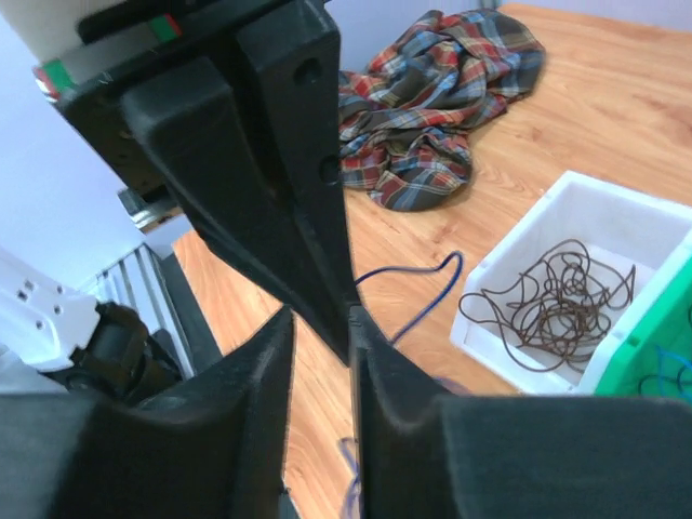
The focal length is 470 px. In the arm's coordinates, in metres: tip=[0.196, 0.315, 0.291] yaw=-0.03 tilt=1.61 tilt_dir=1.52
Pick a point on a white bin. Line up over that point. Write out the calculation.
White bin: pixel (638, 229)
Spot straight below the gripper: (324, 318)
Offset right in the picture ≈ 0.186 m
Offset up in the picture ≈ 0.193 m
Picture right, in the arm's axes = (cos(yaw), sin(yaw)) = (cos(-0.03), sin(-0.03)) = (1.000, -0.030)
Picture up, in the arm's axes = (-sin(yaw), cos(yaw)) = (0.030, 1.000)
Move = offset right × picture right + offset up × picture up = 0.186 × (1.000, -0.030) + 0.193 × (0.030, 1.000) = (0.192, 0.187) m
Target = tip + move = (0.196, 0.315) + (0.192, 0.187) = (0.388, 0.502) m
Length of the move = √(0.192² + 0.187²) = 0.268 m
Lined up to begin with (within 0.02 m)? 0.268 ≥ 0.02, so no
